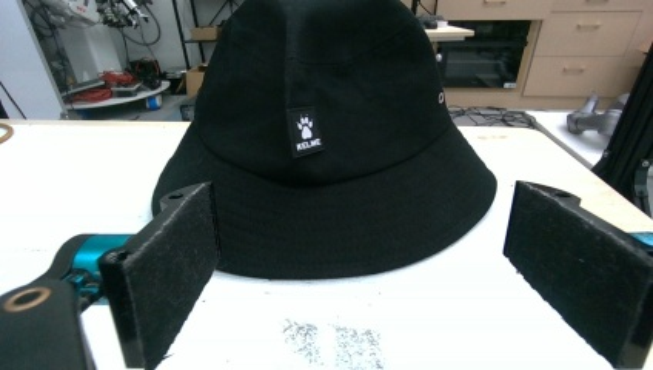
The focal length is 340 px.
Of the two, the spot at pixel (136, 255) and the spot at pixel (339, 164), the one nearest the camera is the spot at pixel (136, 255).
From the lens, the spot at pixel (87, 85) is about 248 cm away.
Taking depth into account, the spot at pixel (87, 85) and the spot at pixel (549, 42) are 331 cm apart.
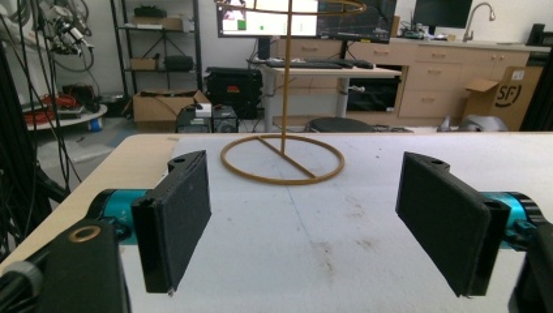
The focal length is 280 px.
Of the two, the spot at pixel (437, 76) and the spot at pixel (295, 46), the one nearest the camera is the spot at pixel (295, 46).
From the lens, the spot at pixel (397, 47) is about 262 cm away.
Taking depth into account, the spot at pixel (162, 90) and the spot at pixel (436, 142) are 278 cm apart.
